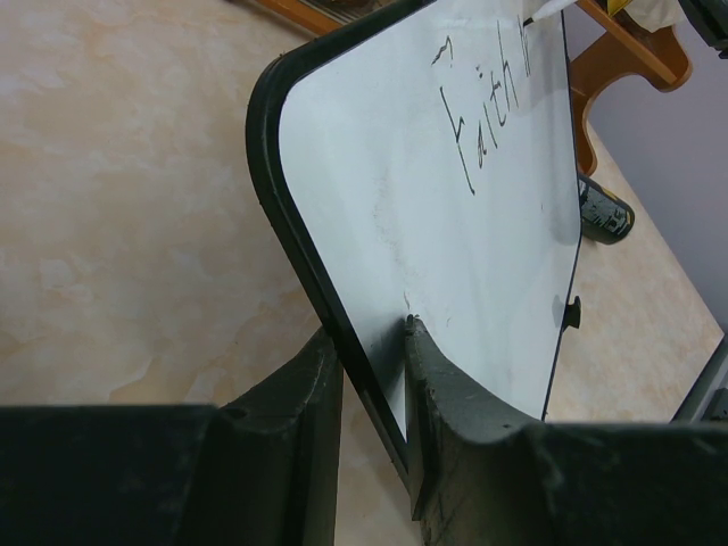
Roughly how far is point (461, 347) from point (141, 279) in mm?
175

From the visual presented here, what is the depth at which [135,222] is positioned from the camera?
0.254 meters

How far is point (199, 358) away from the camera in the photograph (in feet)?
0.793

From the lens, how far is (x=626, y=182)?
734mm

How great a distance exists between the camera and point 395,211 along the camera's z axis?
13.7 cm

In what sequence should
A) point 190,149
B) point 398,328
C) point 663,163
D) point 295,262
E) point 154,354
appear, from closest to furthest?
point 295,262, point 398,328, point 154,354, point 190,149, point 663,163

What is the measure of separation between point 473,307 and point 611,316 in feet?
1.298

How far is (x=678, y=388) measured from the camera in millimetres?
531

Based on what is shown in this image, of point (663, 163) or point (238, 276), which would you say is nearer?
point (238, 276)

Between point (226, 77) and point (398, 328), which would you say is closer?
point (398, 328)

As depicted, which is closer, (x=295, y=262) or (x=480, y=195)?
(x=295, y=262)

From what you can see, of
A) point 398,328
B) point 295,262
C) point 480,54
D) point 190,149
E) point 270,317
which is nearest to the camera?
point 295,262

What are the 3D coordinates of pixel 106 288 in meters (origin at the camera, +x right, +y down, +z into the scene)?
(-0.138, 0.008, 0.231)

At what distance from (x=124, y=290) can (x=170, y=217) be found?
0.054 m

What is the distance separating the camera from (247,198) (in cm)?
30.4

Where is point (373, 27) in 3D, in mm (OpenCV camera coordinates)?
(1, -70, 126)

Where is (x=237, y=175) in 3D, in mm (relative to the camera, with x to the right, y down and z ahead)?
(-92, -68, 308)

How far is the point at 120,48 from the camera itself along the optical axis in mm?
300

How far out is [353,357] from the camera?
11.8 cm

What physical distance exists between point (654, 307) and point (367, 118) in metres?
0.609

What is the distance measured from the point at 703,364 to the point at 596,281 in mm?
229

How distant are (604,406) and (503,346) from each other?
0.872 ft

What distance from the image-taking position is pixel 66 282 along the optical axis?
0.729 ft
